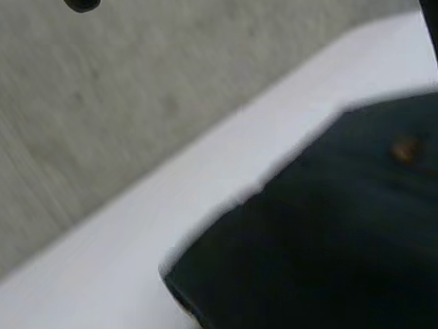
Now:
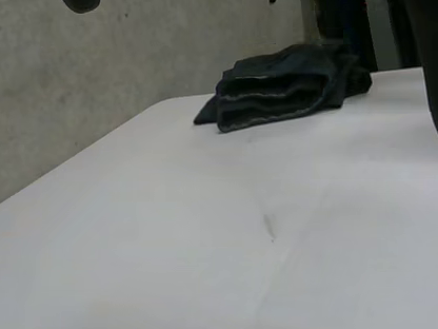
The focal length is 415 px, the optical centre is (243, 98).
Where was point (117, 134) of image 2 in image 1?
[309, 66]
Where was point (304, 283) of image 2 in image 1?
out of view
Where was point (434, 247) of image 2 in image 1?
out of view
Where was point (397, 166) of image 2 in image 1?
out of view
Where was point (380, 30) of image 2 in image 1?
out of view
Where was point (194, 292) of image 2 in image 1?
out of view
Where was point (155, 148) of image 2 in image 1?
[359, 71]
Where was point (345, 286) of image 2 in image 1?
out of view
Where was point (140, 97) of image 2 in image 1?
[330, 27]
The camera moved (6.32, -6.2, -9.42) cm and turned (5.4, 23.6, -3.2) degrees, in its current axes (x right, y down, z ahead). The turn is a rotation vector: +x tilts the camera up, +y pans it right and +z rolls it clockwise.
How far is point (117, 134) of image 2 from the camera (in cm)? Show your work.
Match in image 1: (309, 66)
Lens distortion: small
With the camera's turn undone = (309, 66) rotated by (-5.4, -23.6, 3.2) degrees = (136, 104)
Parallax in y = 104 - 134 = -30 px
Pixels from centre = 104 - 98 = 6 px
Depth = (focal length × move down - pixels from centre × move ahead) / parallax = (415 × (-6.2) - 6 × (-9.42)) / (-30) = (-2573 - (-56.52)) / (-30) = -2516.48 / (-30) = 83.9 cm
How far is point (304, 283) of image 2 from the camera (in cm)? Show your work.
Match in image 1: out of view, so can't triangulate
Depth by eye ≈ 31.5 cm
